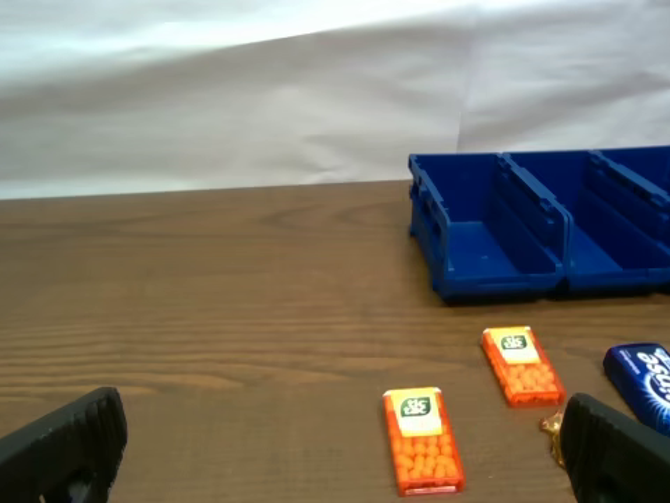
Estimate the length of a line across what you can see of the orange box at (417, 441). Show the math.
Physical size ~ 3.6 cm
Opposite edges: (392, 446), (451, 436)
Size in pixels = sqrt((451 - 392)**2 + (446 - 436)**2) = 60 px
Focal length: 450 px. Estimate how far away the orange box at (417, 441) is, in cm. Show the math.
Distance = focal length * physical size / size in pixels = 450 * 3.6 / 60 = 27.0 cm
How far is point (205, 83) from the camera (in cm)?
54.4
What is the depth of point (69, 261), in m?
0.467
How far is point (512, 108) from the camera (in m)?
0.580
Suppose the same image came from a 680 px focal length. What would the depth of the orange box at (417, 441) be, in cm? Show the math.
Distance = focal length * physical size / size in pixels = 680 * 3.6 / 60 = 40.8 cm
